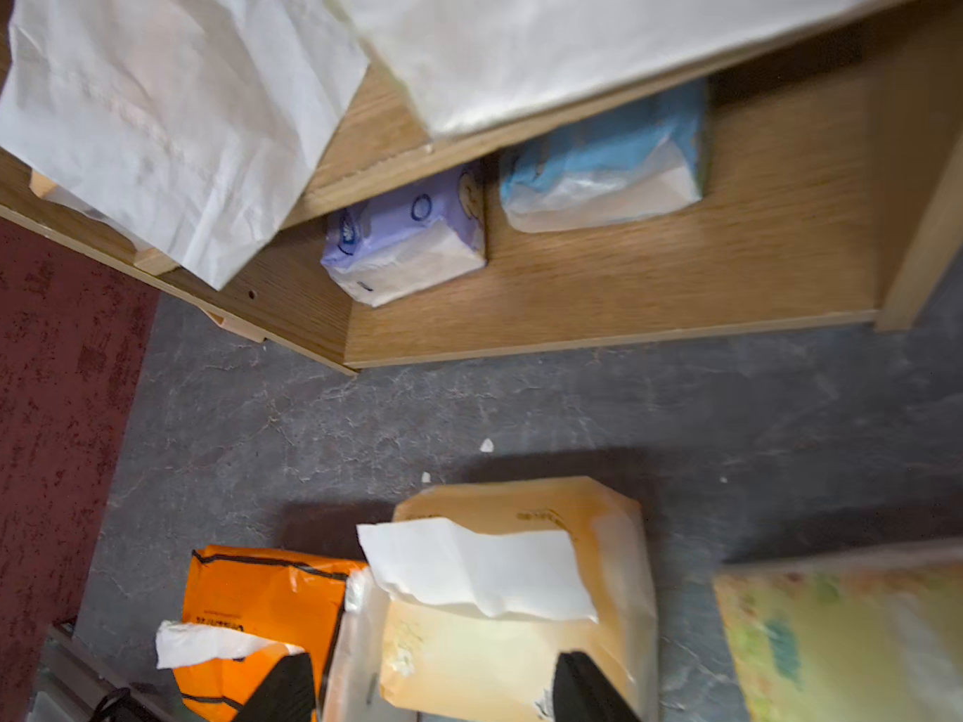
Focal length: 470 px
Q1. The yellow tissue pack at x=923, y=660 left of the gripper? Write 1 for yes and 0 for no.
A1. 0

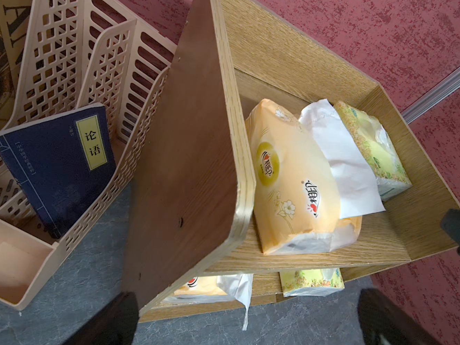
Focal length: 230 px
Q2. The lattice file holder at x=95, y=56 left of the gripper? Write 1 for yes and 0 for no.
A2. 1

